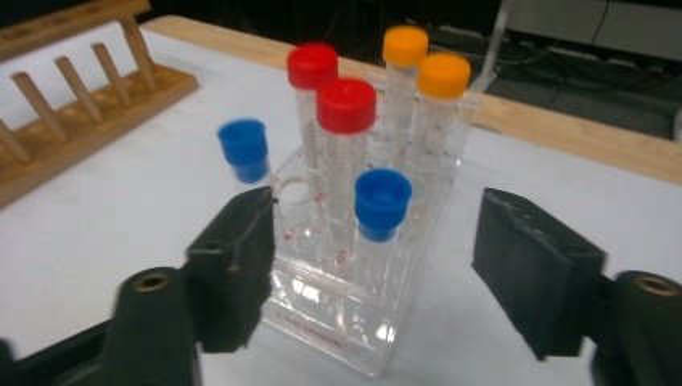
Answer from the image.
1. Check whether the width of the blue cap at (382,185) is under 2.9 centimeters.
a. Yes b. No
a. Yes
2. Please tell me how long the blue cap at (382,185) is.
2.2 centimeters
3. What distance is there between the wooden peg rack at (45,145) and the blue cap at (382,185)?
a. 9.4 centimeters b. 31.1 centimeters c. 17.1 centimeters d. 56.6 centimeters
b. 31.1 centimeters
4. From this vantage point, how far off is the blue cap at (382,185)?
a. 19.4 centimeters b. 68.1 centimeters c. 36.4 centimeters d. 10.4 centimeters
d. 10.4 centimeters
